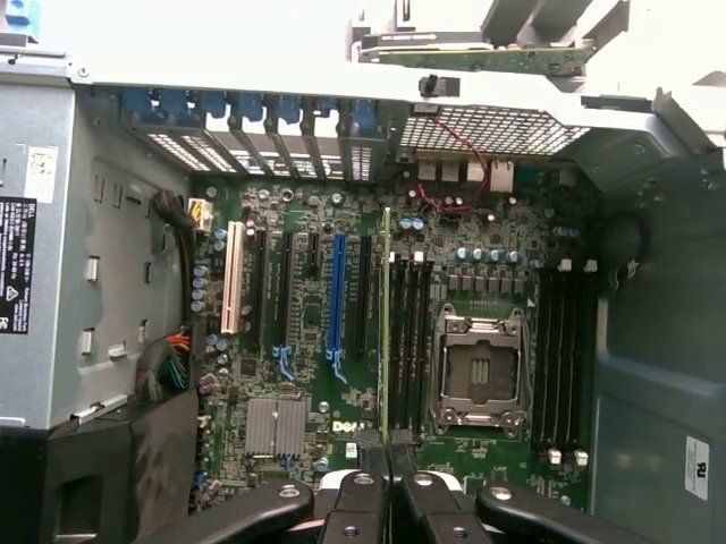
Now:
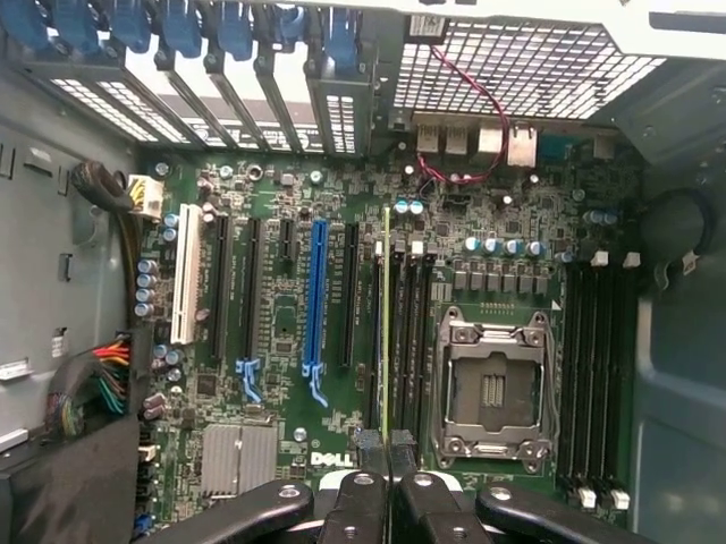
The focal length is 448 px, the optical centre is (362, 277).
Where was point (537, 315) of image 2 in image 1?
[515, 310]
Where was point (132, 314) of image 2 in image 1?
[187, 310]
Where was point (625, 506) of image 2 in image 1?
[584, 462]
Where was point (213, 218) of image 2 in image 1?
[254, 232]
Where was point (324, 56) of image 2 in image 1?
[352, 120]
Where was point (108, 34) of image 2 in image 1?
[194, 104]
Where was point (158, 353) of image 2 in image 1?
[210, 341]
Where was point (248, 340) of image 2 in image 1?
[283, 331]
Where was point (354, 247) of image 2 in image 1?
[368, 256]
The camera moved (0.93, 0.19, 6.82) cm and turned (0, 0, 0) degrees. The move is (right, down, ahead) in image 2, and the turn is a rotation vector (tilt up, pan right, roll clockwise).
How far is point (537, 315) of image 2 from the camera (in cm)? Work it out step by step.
In image 1: (515, 310)
Lens distortion: small
Corrected for the turn = (515, 310) rotated by (0, 0, 0) degrees = (515, 310)
Disparity in x = 515 - 537 = -22 px
Pixels from centre = 515 - 362 = 153 px
Depth = (focal length * move right - pixels from centre * move ahead) / disparity = (448 * 0.93 - 153 * 6.82) / (-22) = (416.64 - 1043.46) / (-22) = -626.82 / (-22) = 28.5 cm
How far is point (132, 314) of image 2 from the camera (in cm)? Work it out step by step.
In image 1: (187, 310)
Lens distortion: small
Corrected for the turn = (187, 310) rotated by (0, 0, 0) degrees = (187, 310)
Disparity in x = 187 - 132 = 55 px
Pixels from centre = 187 - 362 = -175 px
Depth = (focal length * move right - pixels from centre * move ahead) / disparity = (448 * 0.93 - (-175) * 6.82) / 55 = (416.64 - (-1193.5)) / 55 = 1610.14 / 55 = 29.3 cm
